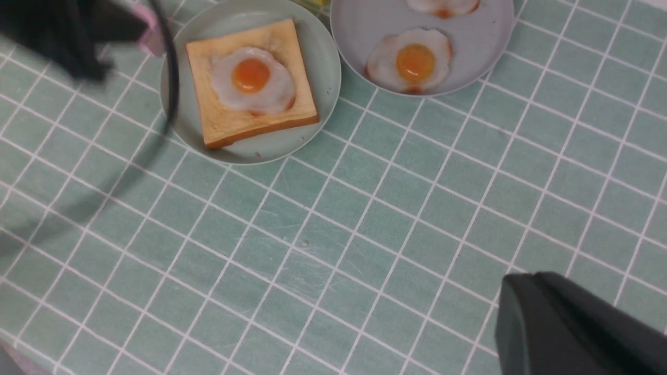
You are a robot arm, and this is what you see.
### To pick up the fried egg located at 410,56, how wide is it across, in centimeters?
8 cm

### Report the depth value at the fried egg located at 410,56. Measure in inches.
19 in

